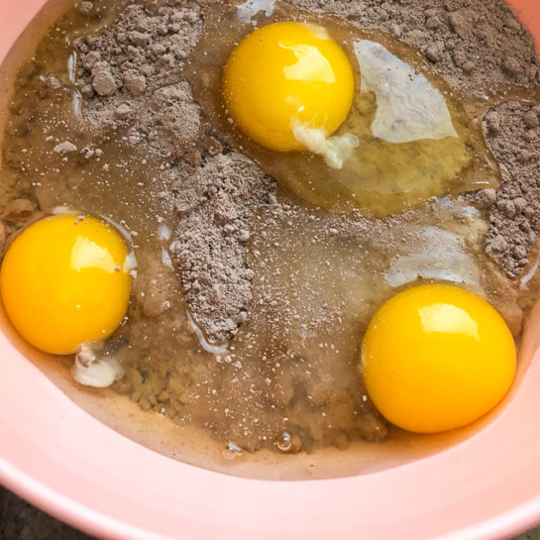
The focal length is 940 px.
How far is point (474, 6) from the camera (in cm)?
26.0
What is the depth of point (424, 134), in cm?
25.6
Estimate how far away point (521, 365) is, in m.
0.241
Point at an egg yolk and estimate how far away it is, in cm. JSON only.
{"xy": [436, 359], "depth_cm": 22.0}
